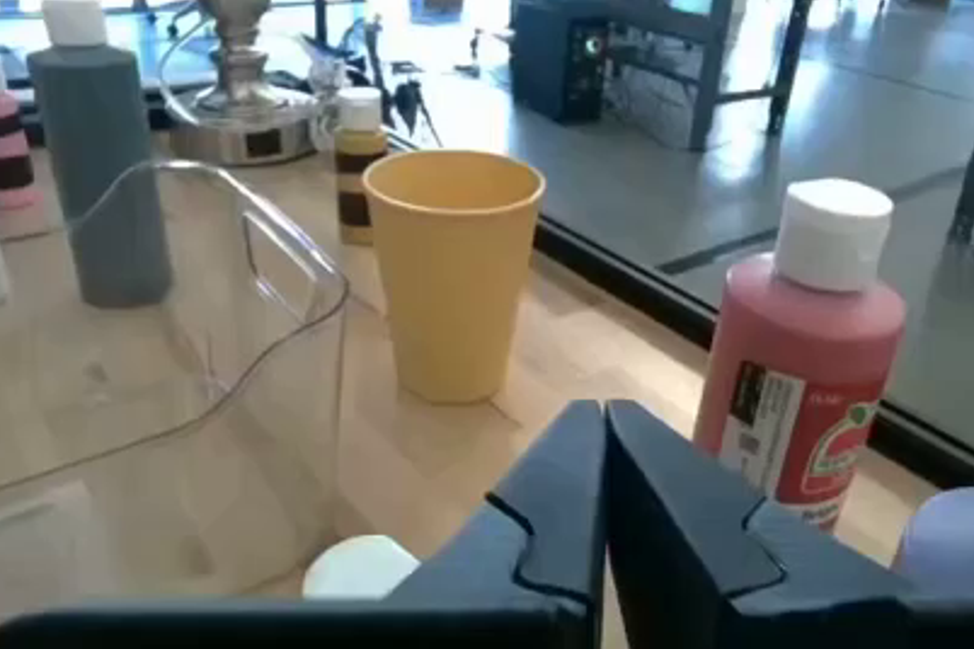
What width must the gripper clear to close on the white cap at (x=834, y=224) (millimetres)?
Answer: I'd put it at 26 mm.
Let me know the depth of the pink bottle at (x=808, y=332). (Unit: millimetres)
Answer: Roughly 203 mm.
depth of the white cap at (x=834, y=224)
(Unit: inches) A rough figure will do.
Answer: Approximately 8 in.
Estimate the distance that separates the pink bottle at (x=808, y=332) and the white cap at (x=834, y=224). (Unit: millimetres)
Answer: I get 29 mm.
